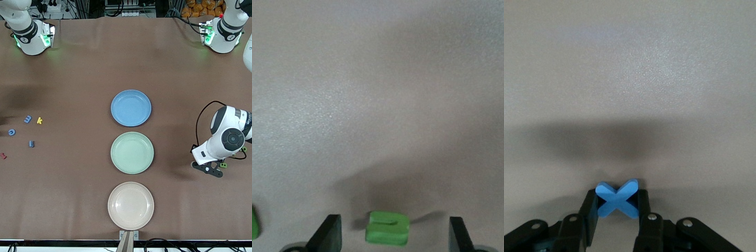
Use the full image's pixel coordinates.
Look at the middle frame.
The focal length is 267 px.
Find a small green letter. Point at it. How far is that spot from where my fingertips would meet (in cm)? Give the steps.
Where the fingertips would meet: at (394, 235), depth ≈ 16.4 cm
Small green letter: at (387, 228), depth ≈ 15.3 cm
Ahead = object depth − fingertip depth = 15.3 − 16.4 = -1.1 cm
Right of the fingertips ≈ -0.3 cm
Down from the fingertips ≈ -0.8 cm
Total distance = √(ahead² + right² + down²) = √((-1.1)² + (-0.3)² + (-0.8)²) = 1.4 cm
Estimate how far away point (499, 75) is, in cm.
15.0
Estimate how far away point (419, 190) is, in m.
0.164
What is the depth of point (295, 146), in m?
0.160
